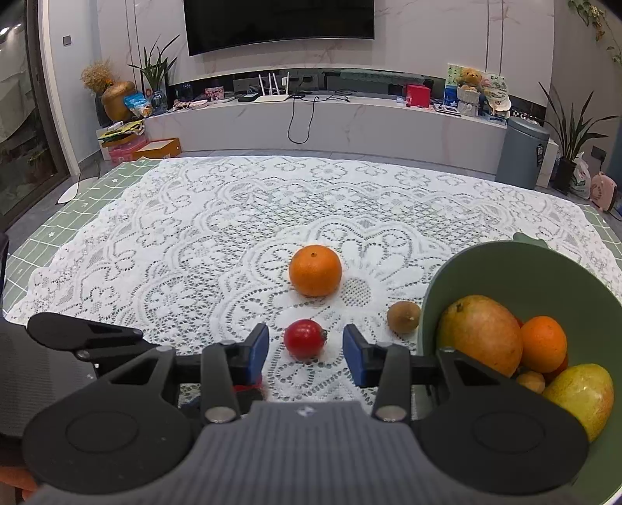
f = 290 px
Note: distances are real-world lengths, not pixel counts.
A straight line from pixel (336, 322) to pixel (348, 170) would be 31.0 centimetres long.
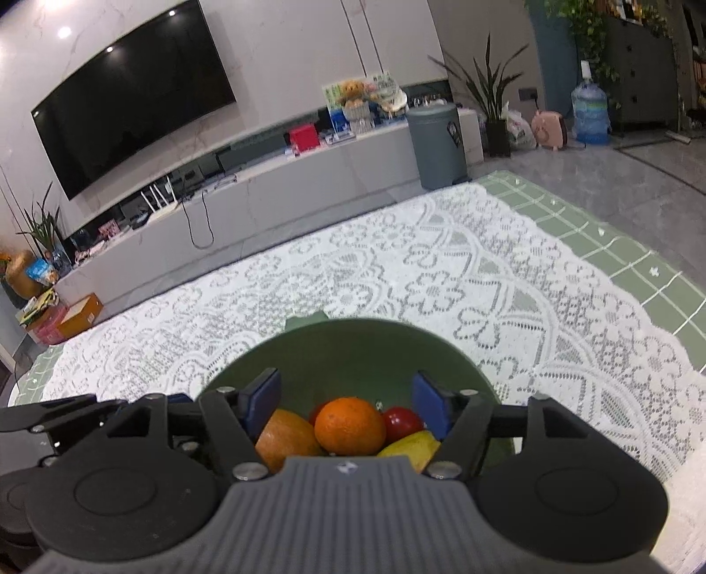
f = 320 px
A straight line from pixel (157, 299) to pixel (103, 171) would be 158.0 centimetres long.
